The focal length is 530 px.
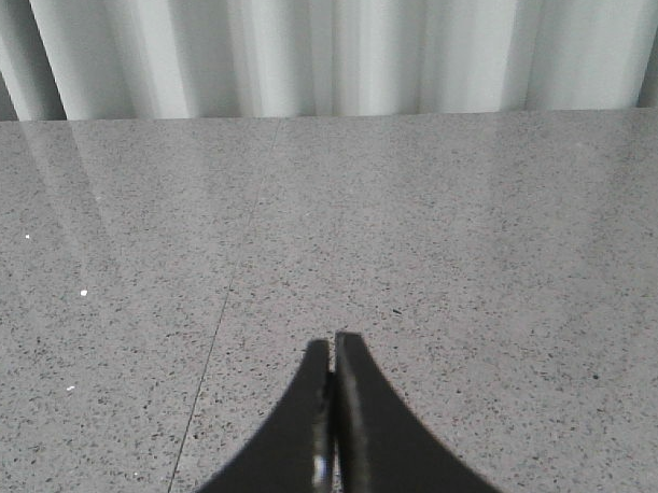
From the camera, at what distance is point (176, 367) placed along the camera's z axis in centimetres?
34.0

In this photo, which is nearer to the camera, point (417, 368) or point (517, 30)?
point (417, 368)

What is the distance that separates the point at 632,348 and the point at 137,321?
12.92 inches

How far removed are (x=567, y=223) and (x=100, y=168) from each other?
0.469 metres

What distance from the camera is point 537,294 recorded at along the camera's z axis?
384mm

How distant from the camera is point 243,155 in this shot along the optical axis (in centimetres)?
58.7

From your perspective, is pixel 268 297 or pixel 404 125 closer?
pixel 268 297

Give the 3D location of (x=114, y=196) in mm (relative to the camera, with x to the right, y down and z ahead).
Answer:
(-210, -49, 520)

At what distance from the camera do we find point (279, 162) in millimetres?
569

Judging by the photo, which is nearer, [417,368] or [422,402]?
[422,402]

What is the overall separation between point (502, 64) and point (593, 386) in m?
0.430

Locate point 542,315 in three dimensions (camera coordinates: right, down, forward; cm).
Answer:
(14.6, 4.7, 36.7)

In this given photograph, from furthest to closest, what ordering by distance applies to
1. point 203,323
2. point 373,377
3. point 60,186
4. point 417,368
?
point 60,186, point 203,323, point 417,368, point 373,377

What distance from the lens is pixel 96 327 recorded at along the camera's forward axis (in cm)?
37.1

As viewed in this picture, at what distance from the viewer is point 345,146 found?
0.595 meters

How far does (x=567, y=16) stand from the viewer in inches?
24.09

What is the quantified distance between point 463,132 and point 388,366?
36.8 cm

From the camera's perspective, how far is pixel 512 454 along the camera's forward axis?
285mm

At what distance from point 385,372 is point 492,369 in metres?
0.066

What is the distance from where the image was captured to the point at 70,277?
41.9cm

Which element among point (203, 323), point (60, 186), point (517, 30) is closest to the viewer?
point (203, 323)

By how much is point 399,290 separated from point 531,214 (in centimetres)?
15.9

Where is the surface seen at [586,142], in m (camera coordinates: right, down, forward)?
(0.281, -0.114, 0.583)
